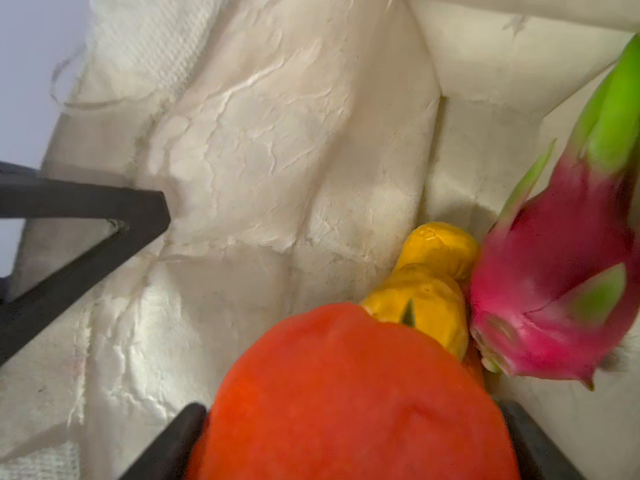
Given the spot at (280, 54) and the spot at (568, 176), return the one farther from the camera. spot at (568, 176)
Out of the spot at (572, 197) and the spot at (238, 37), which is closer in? spot at (238, 37)
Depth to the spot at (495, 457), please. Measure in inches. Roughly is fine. 3
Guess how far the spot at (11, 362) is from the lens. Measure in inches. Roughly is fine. 6
